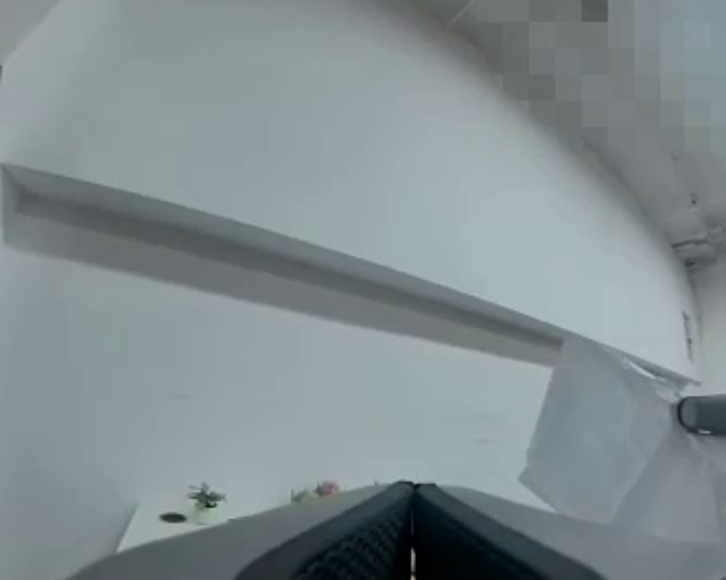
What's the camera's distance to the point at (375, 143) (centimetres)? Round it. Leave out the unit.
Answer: 110
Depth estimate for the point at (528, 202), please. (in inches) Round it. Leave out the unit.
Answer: 57
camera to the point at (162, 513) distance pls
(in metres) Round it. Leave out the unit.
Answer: 0.65
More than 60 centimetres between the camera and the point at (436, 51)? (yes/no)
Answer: Yes.
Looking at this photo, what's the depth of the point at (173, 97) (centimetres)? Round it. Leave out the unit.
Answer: 82
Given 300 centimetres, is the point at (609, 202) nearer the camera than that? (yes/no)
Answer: Yes.
